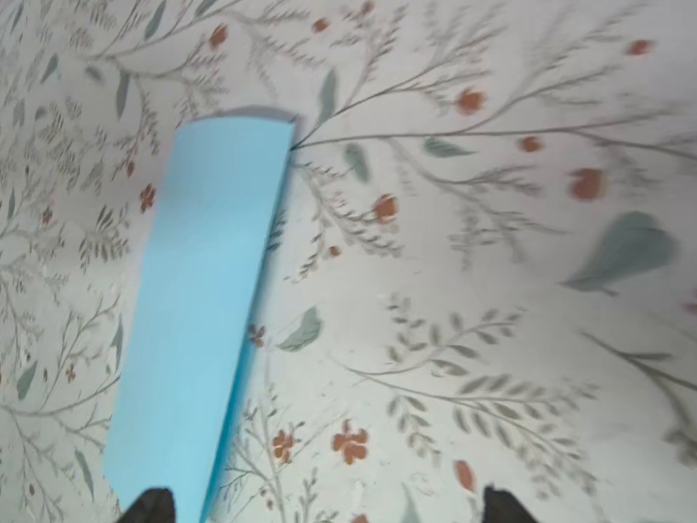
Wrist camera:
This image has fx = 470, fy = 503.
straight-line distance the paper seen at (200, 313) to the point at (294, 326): 5.8 cm
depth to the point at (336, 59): 23.4 cm
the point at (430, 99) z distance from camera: 20.4 cm
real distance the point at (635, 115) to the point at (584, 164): 2.1 cm
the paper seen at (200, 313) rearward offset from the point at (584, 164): 7.9 cm
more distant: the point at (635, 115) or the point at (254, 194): the point at (254, 194)
